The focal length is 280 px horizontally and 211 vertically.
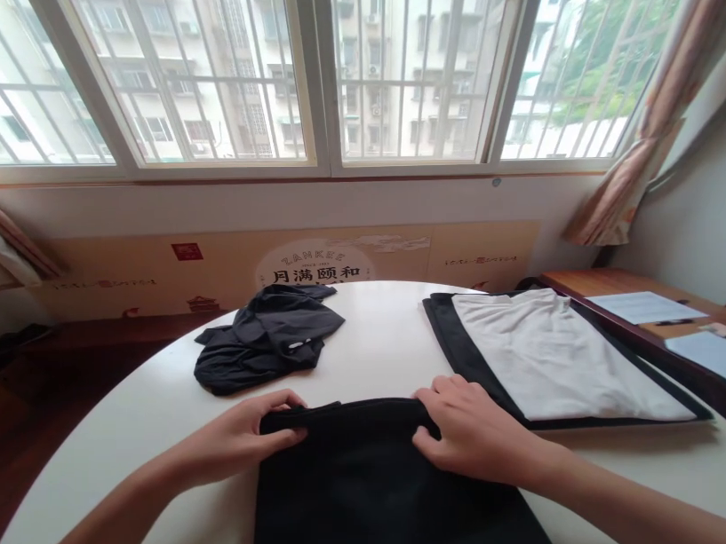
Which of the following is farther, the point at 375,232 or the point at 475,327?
the point at 375,232

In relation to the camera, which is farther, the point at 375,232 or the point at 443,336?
the point at 375,232

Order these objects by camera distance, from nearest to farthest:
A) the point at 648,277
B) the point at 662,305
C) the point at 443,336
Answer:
the point at 443,336
the point at 662,305
the point at 648,277

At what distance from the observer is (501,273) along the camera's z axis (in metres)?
1.62

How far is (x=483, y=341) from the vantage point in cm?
43.7

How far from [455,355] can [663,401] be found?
0.24 meters

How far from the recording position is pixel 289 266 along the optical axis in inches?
54.58

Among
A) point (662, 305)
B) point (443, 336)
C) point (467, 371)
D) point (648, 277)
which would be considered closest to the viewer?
point (467, 371)

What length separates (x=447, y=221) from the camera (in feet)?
4.58

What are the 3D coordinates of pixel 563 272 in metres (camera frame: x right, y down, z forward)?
(1.020, 0.011, 1.432)

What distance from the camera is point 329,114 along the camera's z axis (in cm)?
111.4

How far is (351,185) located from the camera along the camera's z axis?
4.099 ft

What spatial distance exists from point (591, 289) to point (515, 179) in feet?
2.42

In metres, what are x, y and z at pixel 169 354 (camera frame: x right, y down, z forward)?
(-0.326, 0.187, 0.471)

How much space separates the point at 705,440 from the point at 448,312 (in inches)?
13.99

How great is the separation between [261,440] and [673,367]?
111.6cm

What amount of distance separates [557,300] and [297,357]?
1.603 feet

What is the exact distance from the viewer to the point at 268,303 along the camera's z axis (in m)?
0.59

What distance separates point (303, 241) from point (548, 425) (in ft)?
4.00

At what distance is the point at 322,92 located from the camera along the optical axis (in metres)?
1.08

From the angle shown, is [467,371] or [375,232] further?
[375,232]

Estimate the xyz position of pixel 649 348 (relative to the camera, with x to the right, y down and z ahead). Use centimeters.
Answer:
(87.8, 31.3, 83.9)

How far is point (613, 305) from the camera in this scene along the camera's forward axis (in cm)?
104.2
